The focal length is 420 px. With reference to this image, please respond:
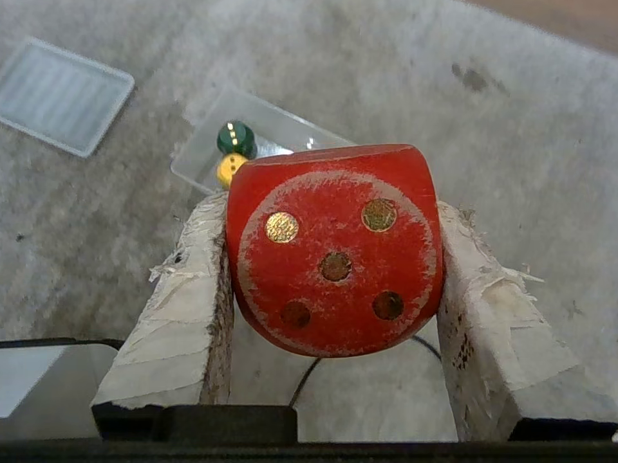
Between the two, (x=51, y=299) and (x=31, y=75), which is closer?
(x=51, y=299)

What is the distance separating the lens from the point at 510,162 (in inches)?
28.04

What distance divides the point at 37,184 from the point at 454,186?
738mm

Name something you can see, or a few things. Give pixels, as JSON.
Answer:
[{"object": "clear box", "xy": [268, 125]}, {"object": "red die", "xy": [333, 251]}]

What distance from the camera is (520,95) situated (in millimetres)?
745

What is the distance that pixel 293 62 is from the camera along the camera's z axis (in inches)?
30.82

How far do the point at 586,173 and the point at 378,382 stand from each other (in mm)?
492

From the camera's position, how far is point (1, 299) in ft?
2.246

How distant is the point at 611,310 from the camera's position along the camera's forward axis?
2.143 ft

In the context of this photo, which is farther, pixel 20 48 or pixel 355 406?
pixel 20 48

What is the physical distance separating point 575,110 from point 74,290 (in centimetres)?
91.2

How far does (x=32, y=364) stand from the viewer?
40.9 centimetres

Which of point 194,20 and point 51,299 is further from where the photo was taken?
point 194,20

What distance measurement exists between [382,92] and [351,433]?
1.878 ft

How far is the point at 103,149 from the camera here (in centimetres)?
75.1

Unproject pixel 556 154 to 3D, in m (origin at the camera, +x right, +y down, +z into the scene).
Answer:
(0.419, -0.131, 0.715)

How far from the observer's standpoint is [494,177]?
0.706 meters

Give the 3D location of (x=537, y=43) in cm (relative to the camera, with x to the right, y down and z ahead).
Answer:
(41.8, -34.5, 77.3)
